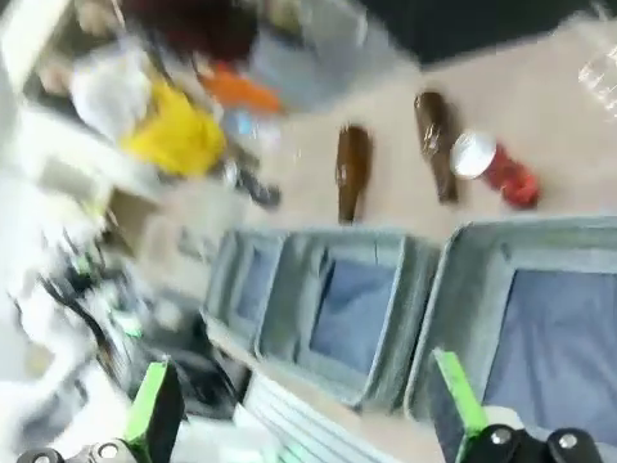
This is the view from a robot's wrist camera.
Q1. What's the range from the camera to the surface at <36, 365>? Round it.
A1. 289 cm

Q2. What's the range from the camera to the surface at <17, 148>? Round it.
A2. 470 cm

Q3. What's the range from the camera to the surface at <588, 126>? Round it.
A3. 47 cm

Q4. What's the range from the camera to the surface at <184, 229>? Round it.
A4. 236 cm

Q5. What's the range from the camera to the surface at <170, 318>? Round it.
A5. 266 cm

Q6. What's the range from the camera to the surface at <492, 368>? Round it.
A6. 47 cm

